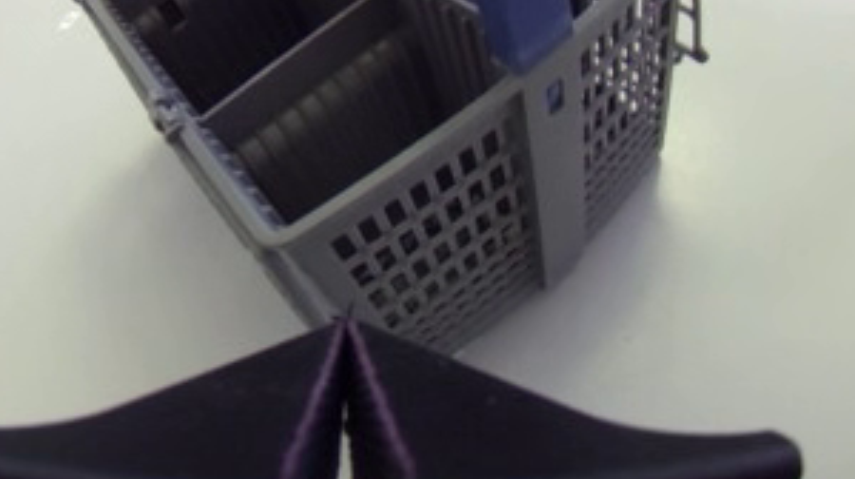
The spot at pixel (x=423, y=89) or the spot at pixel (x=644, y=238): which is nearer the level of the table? spot at pixel (x=644, y=238)
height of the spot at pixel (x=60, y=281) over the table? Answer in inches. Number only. 0.0
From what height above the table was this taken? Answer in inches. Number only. 8.9
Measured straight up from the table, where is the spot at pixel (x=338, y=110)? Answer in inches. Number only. 2.8
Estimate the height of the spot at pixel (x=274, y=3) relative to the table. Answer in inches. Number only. 2.4
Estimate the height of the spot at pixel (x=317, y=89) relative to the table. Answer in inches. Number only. 3.2
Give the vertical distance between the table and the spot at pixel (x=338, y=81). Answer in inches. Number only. 3.1
